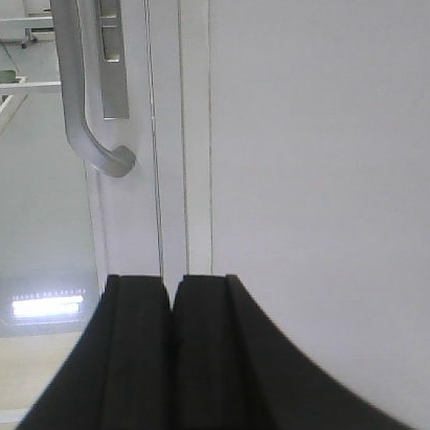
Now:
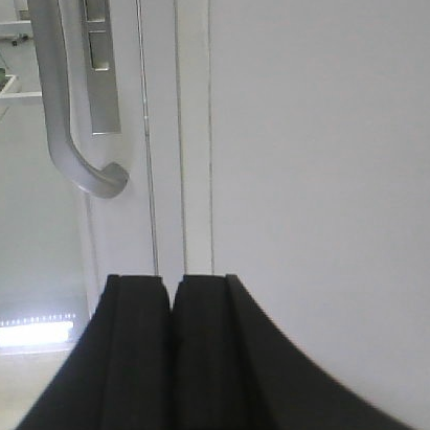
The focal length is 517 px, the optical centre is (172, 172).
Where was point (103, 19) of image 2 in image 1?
[114, 15]
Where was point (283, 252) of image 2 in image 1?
[277, 231]
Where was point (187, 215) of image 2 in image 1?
[189, 195]
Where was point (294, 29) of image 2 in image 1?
[287, 26]
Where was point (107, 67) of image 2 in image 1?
[117, 59]
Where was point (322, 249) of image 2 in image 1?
[313, 229]
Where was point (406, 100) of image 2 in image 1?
[390, 92]
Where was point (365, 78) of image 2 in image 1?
[352, 71]
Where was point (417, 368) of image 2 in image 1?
[404, 345]
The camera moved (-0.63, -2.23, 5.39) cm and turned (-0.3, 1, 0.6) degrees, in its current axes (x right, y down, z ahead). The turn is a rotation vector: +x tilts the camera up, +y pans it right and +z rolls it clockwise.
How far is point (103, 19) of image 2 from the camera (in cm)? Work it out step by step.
Same point in image 1: (114, 15)
Lens distortion: small
With the camera's turn undone = (114, 15) rotated by (0.3, -1, -0.6) degrees = (103, 12)
Shift in y = 12 - 19 = -7 px, too small to triangulate
Depth by eye: about 46.7 cm
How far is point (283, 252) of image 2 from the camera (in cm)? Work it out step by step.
Same point in image 1: (277, 231)
Lens distortion: small
With the camera's turn undone = (277, 231) rotated by (0.3, -1, -0.6) degrees = (268, 227)
Shift in y = 227 - 252 = -25 px
Pixels from centre = 227 - 172 = 55 px
Depth = (focal length * move down - pixels from centre * move ahead) / shift = (517 * (-2.23) - 55 * 5.39) / (-25) = (-1152.91 - 296.45) / (-25) = -1449.36 / (-25) = 58.0 cm
